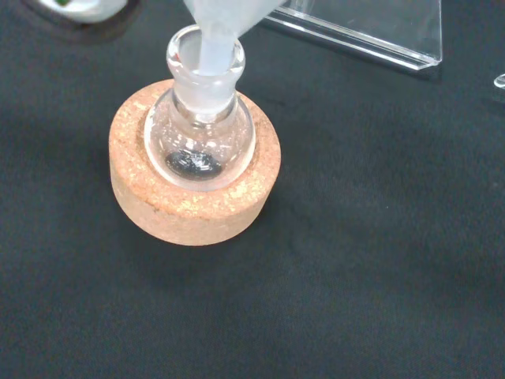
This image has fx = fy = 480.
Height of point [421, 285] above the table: 0 millimeters
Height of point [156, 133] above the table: 38 millimeters
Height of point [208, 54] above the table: 90 millimeters
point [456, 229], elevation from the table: 0 millimeters
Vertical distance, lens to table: 209 millimeters
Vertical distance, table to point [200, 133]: 47 millimeters
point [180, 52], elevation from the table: 81 millimeters
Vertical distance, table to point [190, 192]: 30 millimeters
